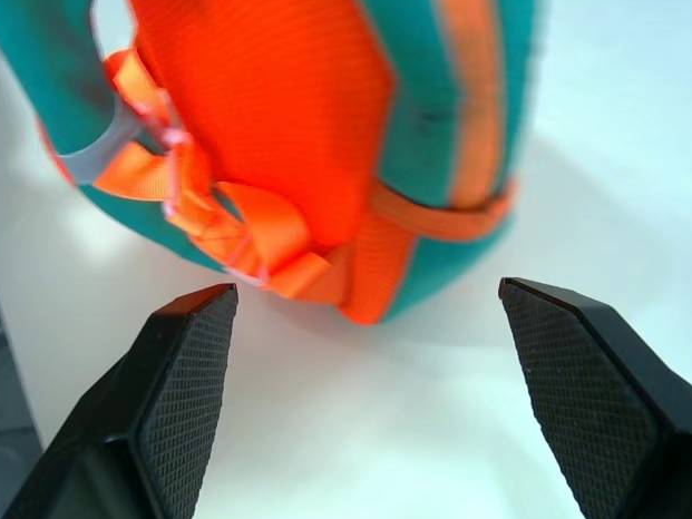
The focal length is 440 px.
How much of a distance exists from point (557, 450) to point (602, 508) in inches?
0.53

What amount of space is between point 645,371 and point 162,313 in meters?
0.079

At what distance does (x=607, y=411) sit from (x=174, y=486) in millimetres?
66

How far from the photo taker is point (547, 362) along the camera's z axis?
0.279 feet

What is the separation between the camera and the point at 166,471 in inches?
2.46

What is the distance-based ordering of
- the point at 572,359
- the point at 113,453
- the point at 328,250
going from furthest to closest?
the point at 328,250 → the point at 572,359 → the point at 113,453

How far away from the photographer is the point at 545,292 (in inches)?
3.48

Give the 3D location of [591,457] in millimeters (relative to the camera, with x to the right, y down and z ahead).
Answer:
(39, 32, 70)

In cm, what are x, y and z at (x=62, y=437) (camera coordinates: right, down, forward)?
(-3.7, 2.3, 5.5)

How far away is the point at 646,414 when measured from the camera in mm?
59

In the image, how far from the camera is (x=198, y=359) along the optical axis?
76mm

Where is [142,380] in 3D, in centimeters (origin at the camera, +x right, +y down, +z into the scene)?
(-2.9, 1.7, 6.2)

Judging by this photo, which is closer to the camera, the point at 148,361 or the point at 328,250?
the point at 148,361

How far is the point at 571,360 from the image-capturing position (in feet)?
0.251

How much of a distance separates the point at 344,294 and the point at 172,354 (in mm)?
102

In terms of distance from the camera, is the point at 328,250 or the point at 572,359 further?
the point at 328,250

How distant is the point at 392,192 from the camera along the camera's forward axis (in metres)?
0.119

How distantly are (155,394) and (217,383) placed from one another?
2.9cm

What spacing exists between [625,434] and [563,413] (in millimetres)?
16

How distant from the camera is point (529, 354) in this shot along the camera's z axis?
0.308 ft

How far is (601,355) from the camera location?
68mm

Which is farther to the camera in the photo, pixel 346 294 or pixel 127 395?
pixel 346 294

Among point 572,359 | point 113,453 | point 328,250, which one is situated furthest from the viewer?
point 328,250
